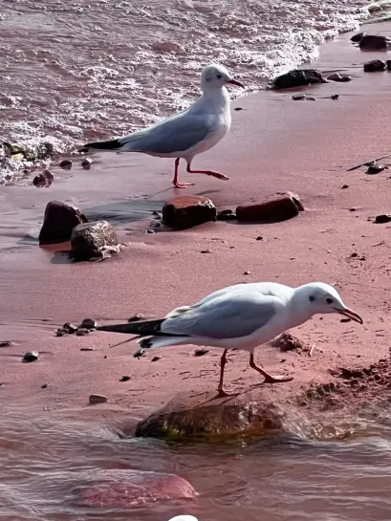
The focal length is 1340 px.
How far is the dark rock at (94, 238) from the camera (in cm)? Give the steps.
Edges: (70, 243), (119, 243)
Real size ≈ 32.4 cm
Size in the image = 119 - 70 = 49 px
Distance = focal length * real size / size in the image = 1340 * 32.4 / 49 = 886.0 cm
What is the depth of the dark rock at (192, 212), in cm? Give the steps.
Edges: (161, 215), (216, 207)
Real size ≈ 38.6 cm
Size in the image = sqrt((216 - 161)^2 + (215 - 207)^2) = 56 px
Distance = focal length * real size / size in the image = 1340 * 38.6 / 56 = 923.6 cm
